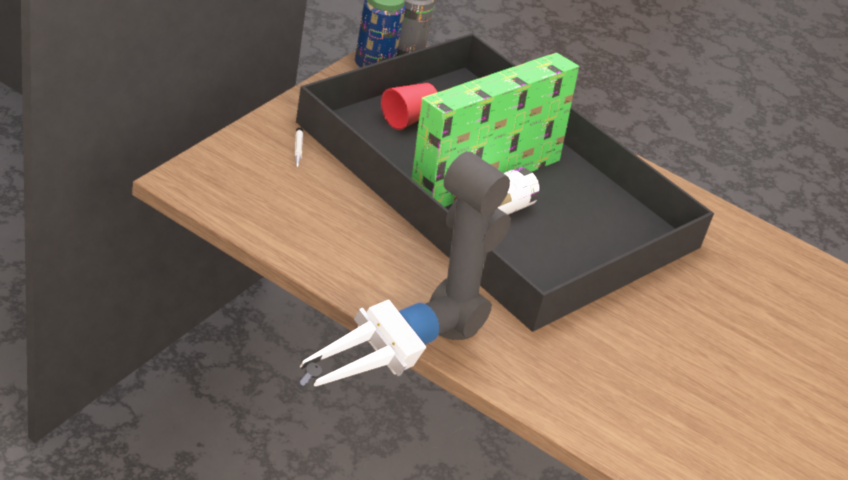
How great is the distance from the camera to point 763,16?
465.6 centimetres

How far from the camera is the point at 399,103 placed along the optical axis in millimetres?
2403

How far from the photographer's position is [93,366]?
2.755 meters

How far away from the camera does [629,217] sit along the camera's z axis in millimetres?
2300

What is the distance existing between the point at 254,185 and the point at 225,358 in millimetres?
873

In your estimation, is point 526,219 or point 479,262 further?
point 526,219

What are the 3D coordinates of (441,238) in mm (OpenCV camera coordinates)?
(27, -2, 2138)

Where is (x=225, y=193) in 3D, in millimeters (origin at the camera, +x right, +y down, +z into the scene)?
(-316, -74, 2167)

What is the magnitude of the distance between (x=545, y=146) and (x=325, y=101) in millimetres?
388

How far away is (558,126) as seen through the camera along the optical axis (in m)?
2.329

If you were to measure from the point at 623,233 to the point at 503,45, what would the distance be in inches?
80.16

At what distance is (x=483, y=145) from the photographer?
7.255 feet

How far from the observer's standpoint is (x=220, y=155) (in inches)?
88.22

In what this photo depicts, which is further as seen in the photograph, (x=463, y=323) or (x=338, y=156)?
(x=338, y=156)

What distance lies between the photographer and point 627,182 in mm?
2347

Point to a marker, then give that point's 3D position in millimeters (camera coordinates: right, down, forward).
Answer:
(298, 145), at (-210, -158, 2279)

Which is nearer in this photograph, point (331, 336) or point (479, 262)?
point (479, 262)

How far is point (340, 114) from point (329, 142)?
111 millimetres

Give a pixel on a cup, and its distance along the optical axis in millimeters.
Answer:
(404, 104), 2408 millimeters
